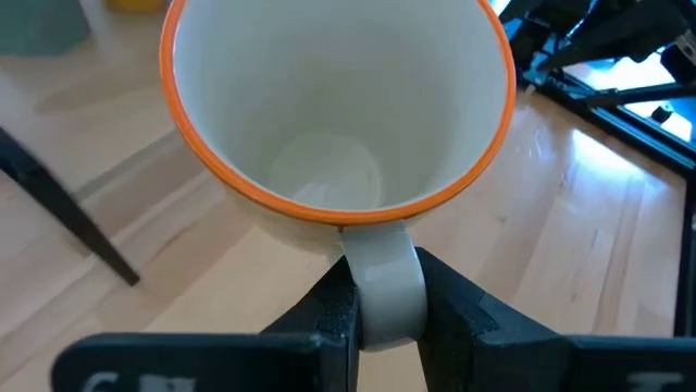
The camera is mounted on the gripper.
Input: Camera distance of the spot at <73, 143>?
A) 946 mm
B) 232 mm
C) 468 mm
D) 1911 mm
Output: B
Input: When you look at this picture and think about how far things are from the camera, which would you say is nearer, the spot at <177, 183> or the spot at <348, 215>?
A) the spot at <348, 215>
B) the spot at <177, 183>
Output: A
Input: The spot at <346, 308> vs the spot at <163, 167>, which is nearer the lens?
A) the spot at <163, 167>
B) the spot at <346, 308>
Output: B
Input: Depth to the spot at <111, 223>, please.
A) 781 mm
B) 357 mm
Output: B
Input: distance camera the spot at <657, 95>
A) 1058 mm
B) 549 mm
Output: B
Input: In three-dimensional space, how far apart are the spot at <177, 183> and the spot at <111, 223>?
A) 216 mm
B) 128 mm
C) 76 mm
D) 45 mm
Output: C
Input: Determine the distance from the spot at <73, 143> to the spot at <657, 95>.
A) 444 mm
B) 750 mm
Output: B
